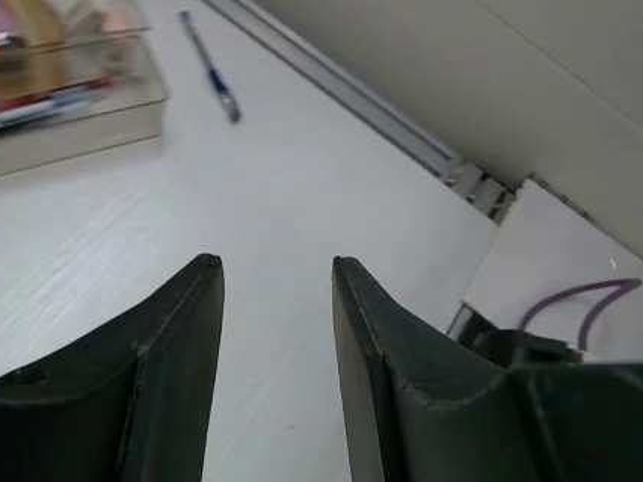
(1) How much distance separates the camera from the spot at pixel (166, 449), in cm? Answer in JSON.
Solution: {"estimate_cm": 9.0}
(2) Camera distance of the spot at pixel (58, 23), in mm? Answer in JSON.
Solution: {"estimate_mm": 518}
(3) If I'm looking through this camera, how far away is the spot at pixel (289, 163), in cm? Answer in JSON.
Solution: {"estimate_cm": 60.5}
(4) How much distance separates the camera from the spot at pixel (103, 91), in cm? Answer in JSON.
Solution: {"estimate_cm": 56.2}
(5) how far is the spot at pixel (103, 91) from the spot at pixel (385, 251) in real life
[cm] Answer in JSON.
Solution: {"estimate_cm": 32.1}
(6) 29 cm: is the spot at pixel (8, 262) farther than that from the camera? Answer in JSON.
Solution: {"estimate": true}
